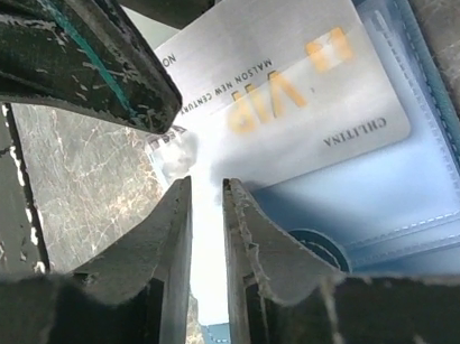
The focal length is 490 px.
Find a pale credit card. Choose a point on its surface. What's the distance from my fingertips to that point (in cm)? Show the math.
Where the fingertips would meet: pixel (206, 188), depth ≈ 15.0 cm
Pale credit card: pixel (272, 64), depth ≈ 13.6 cm
Forward = object depth − fingertip depth = 13.6 − 15.0 = -1.4 cm
Right of the fingertips ≈ 1.8 cm
Down from the fingertips ≈ -3.6 cm
Distance = √(forward² + right² + down²) = √((-1.4)² + 1.8² + (-3.6)²) = 4.3 cm
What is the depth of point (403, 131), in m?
0.116
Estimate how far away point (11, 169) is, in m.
0.270
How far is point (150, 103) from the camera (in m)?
0.112
